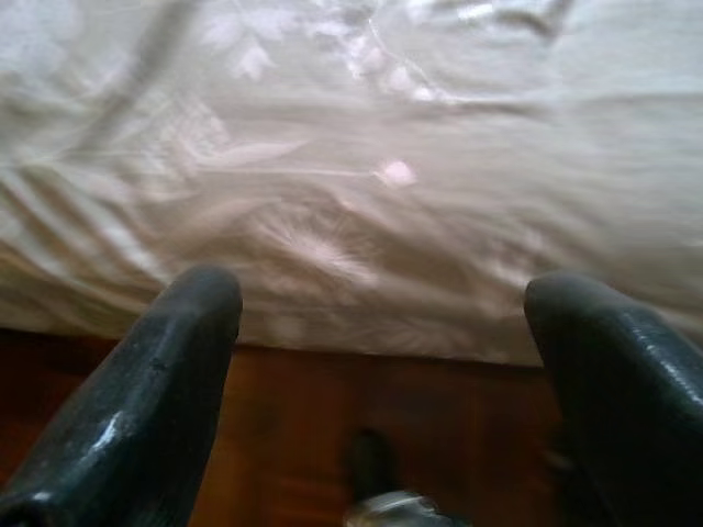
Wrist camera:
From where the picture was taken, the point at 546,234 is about 290 mm away.
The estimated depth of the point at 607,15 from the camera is 321 mm.
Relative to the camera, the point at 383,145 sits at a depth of 307 mm.
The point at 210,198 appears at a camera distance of 309 mm.
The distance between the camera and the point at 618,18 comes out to 320 mm.
